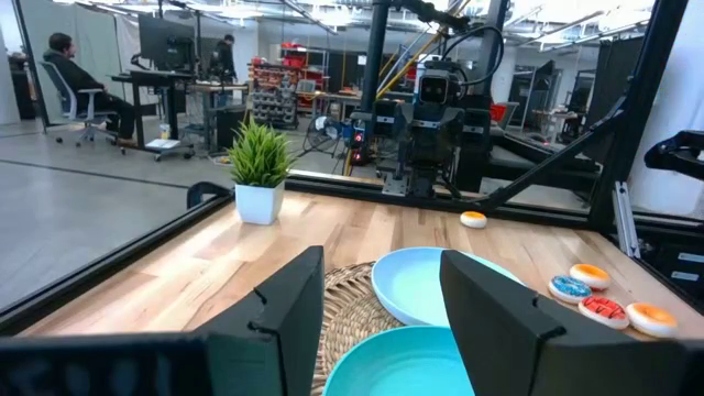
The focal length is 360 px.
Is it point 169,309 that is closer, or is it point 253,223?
point 169,309

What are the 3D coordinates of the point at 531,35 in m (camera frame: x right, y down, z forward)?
(1.663, -1.554, 3.319)

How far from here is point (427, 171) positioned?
0.683m

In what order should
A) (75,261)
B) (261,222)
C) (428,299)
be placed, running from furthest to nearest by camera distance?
(75,261) > (261,222) > (428,299)

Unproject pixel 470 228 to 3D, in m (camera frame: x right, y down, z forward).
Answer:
(0.194, 0.046, 0.600)

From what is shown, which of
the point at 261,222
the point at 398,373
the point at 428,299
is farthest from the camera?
the point at 261,222

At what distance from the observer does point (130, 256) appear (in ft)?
1.373

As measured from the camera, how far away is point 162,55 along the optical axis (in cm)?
345.2

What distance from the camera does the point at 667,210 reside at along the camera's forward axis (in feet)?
2.165

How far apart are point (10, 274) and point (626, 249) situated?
221.9cm

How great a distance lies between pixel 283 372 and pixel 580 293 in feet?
1.552

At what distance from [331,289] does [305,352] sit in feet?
1.080

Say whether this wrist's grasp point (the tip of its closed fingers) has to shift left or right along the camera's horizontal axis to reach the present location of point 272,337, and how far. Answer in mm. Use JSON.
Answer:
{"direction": "left", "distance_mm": 24}

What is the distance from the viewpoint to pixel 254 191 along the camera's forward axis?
1.724ft

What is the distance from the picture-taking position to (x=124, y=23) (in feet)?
12.431

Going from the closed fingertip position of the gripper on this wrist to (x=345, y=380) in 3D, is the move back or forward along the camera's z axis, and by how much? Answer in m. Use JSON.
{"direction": "forward", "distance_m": 0.147}

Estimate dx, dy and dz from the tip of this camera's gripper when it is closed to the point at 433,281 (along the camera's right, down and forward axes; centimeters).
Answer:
(8.6, 7.9, 32.4)

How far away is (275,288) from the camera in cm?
7.6

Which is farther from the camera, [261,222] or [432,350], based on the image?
[261,222]

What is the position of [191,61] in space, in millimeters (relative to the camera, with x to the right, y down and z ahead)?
(-1648, -1414, 3574)

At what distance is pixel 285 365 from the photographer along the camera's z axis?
0.062 m

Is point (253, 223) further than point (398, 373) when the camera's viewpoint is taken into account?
Yes

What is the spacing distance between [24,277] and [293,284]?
82.39 inches

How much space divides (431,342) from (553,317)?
0.261 metres

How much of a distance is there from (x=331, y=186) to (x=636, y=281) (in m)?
0.500

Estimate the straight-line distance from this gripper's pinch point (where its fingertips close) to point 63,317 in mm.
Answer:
355

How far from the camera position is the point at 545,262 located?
508 mm
